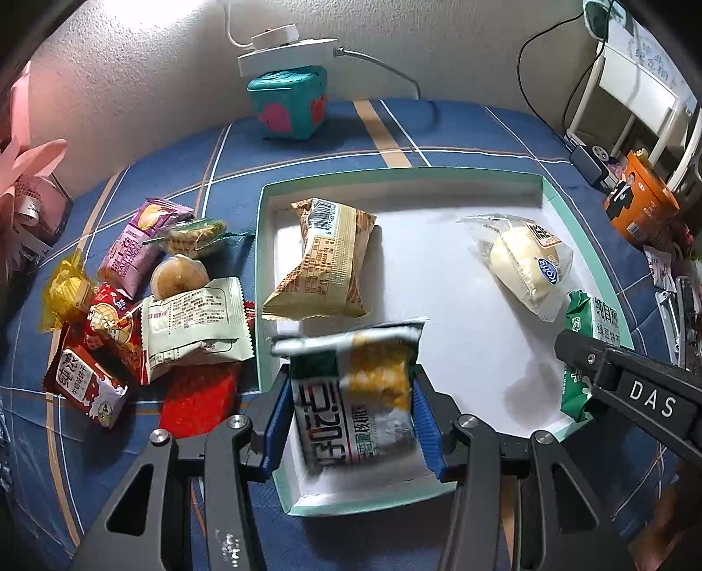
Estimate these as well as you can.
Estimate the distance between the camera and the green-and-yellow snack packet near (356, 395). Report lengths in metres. about 0.100 metres
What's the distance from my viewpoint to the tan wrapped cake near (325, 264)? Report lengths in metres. about 0.150 metres
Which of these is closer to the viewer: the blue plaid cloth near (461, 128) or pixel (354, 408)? pixel (354, 408)
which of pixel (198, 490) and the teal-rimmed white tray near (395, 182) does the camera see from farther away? the teal-rimmed white tray near (395, 182)
